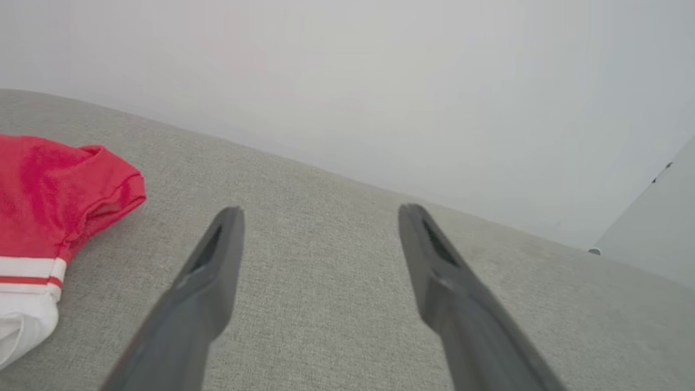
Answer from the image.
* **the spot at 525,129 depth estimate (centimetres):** 63
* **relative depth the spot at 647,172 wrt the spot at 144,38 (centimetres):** 20
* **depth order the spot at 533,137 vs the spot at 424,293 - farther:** spot at 533,137
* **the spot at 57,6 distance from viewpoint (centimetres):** 46
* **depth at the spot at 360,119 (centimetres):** 59
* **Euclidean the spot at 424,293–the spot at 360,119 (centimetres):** 53
